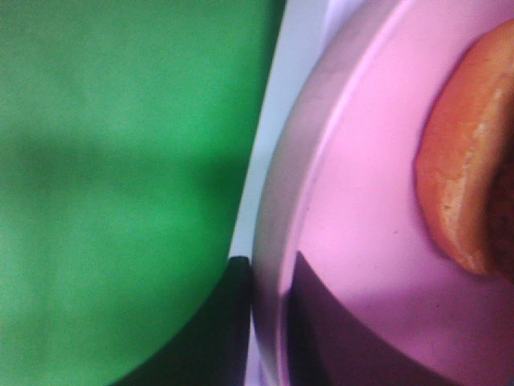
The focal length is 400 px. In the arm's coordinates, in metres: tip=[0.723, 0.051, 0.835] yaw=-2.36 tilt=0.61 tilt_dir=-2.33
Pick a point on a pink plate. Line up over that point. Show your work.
Pink plate: pixel (338, 204)
Going straight down, the gripper lands at: (155, 199)
Offset right in the picture ≈ 0.034 m
Offset up in the picture ≈ 0.017 m
Picture right, in the arm's axes = (cos(yaw), sin(yaw)) = (cos(-2.36), sin(-2.36)) = (-0.710, -0.704)
Picture up, in the arm's axes = (-sin(yaw), cos(yaw)) = (0.704, -0.710)
Move = offset right * picture right + offset up * picture up = 0.034 * (-0.710, -0.704) + 0.017 * (0.704, -0.710) = (-0.012, -0.036) m
New position = tip + move = (0.723, 0.051) + (-0.012, -0.036) = (0.711, 0.015) m
Length of the move = sqrt((-0.012)^2 + (-0.036)^2) = 0.038 m
Lined up before the move (within 0.02 m)? 0.038 >= 0.02, so no
